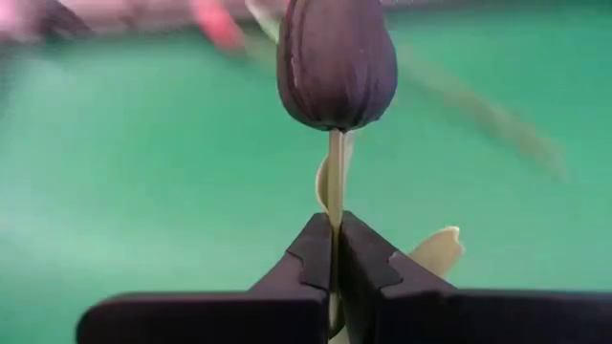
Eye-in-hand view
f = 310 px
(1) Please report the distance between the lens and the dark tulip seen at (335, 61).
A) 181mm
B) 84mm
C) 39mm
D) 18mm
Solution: B
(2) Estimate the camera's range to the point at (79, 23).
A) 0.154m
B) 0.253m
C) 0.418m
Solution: C
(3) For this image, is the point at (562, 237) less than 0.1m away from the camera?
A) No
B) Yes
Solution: A
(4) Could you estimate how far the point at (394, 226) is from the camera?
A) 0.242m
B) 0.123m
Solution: A
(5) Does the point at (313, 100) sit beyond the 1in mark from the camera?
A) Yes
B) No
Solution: A
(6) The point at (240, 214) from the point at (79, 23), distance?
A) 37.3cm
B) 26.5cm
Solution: A
